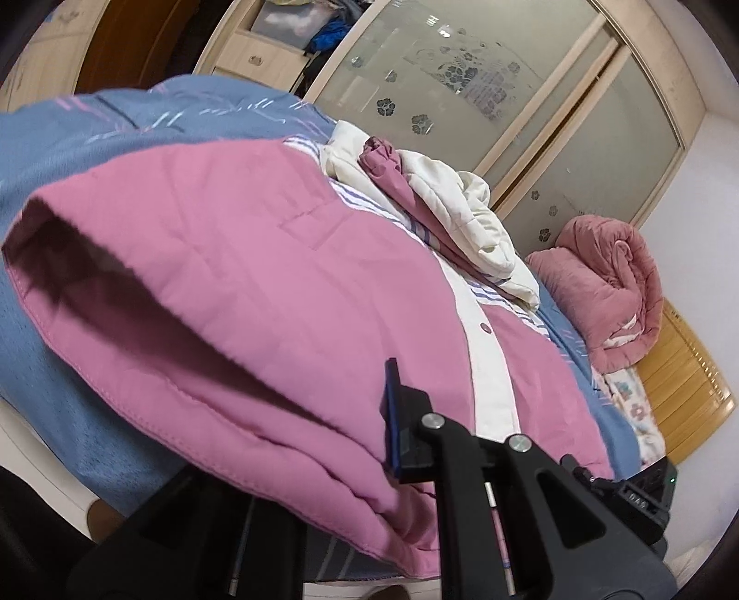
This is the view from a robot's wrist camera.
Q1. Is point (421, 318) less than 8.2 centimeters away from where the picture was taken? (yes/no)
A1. No.

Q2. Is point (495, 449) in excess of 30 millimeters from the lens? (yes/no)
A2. Yes.

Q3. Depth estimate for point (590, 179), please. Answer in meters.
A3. 1.009 meters.

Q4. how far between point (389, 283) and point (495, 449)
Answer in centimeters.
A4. 11.1 centimeters.

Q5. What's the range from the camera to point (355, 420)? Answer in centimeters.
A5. 7.6 centimeters.

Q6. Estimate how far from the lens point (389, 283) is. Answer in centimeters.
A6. 16.5 centimeters.

